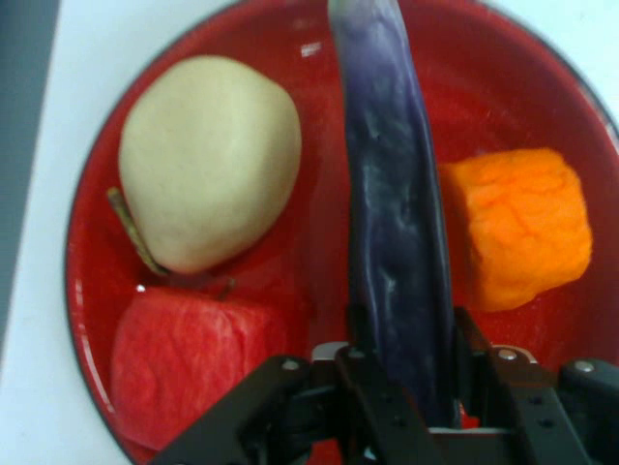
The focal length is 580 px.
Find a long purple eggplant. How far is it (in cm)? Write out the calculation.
Location: (398, 249)
Edges: (351, 217), (441, 208)
Apparent size = √((441 - 351)² + (217 - 208)²) = 90 px
True size ≈ 2.6 cm
Depth = focal length × true size / apparent size = 580 × 2.6 / 90 = 16.8 cm
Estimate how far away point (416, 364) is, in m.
0.17
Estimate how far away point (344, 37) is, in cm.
17.4
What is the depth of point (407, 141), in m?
0.17
